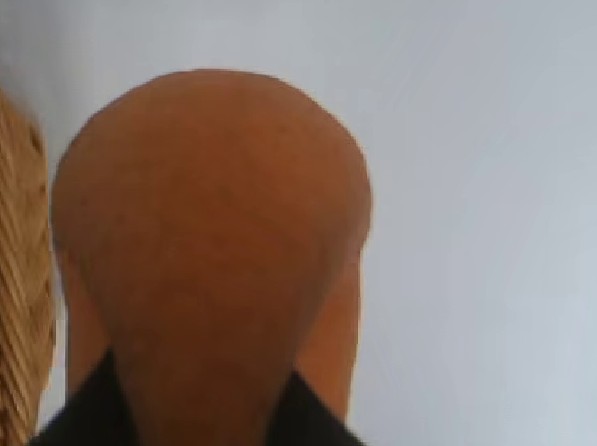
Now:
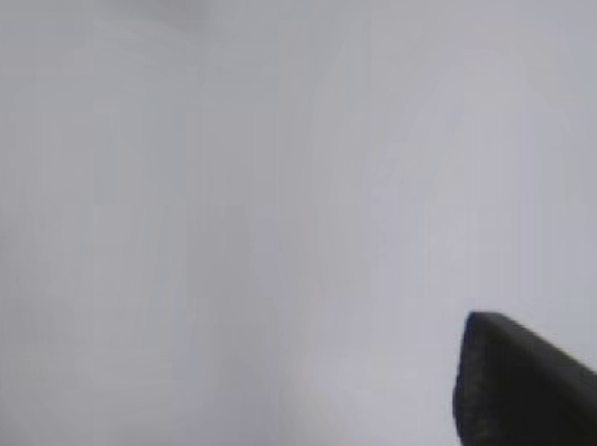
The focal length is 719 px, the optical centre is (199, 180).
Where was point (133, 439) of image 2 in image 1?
out of view
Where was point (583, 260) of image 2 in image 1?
out of view
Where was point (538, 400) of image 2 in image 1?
on the gripper
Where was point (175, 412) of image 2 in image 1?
out of view
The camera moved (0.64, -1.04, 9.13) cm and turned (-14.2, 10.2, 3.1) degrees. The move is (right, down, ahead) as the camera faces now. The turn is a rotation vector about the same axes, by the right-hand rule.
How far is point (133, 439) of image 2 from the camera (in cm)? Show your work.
Match in image 1: out of view, so can't triangulate
Estimated depth ≈ 30.9 cm
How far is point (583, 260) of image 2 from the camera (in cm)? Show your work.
Match in image 1: out of view, so can't triangulate
Estimated depth ≈ 27.4 cm
